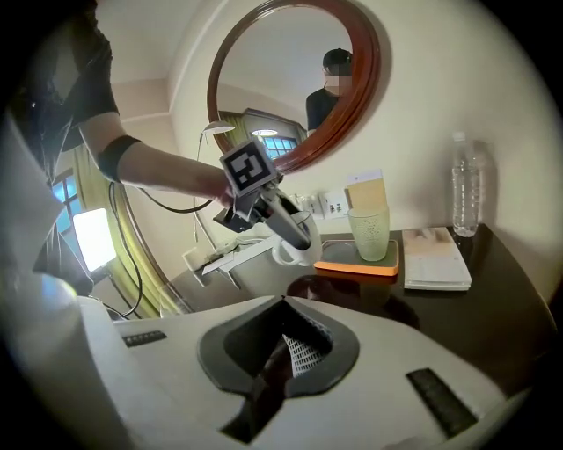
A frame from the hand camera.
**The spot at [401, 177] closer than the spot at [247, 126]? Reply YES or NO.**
YES

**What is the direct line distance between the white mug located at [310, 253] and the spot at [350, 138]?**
323mm

